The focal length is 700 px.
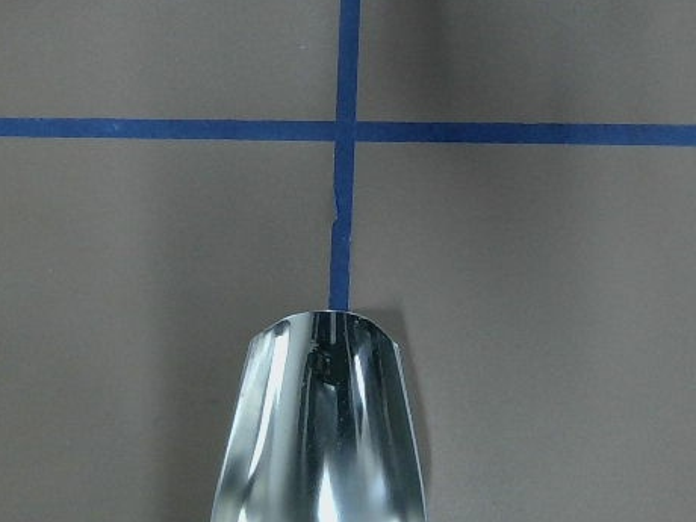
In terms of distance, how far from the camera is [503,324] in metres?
0.343

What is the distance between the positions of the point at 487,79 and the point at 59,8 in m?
0.226

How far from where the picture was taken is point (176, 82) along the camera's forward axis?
363mm

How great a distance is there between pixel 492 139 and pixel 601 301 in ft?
0.312

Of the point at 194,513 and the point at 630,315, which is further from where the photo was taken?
the point at 194,513

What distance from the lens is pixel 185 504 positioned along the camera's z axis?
0.362m

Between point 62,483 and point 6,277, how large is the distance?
11.3 cm

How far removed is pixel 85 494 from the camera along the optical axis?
36.9 cm

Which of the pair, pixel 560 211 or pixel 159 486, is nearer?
pixel 560 211

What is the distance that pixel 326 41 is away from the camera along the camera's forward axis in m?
0.353

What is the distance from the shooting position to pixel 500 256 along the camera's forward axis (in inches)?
13.52

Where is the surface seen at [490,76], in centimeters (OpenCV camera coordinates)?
(7.0, -9.1, 34.4)

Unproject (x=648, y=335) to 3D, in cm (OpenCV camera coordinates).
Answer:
(14.5, 3.6, 33.5)

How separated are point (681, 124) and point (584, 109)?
46mm

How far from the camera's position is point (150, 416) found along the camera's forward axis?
365mm

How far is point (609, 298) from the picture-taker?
0.337m

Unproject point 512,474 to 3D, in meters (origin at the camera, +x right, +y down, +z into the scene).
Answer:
(0.081, 0.105, 0.342)

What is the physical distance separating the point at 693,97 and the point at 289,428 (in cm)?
24.8

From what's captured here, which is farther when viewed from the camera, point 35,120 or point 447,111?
point 35,120

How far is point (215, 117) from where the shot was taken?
360 millimetres

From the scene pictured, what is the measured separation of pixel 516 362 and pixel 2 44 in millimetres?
314
